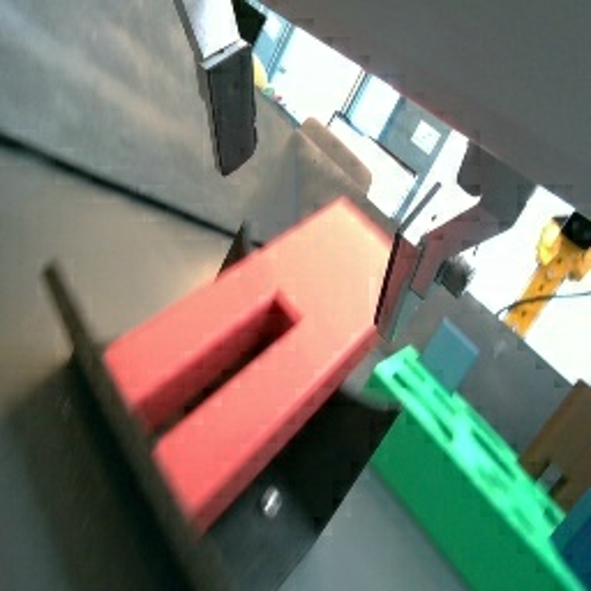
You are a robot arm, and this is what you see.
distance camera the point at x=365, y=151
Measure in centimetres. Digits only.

272

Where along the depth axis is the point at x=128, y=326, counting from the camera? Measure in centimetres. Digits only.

21

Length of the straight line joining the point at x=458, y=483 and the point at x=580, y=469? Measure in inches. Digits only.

9

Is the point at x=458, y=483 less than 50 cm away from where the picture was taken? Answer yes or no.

Yes

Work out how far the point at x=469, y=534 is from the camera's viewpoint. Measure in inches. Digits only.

10

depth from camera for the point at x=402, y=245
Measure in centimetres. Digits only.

11

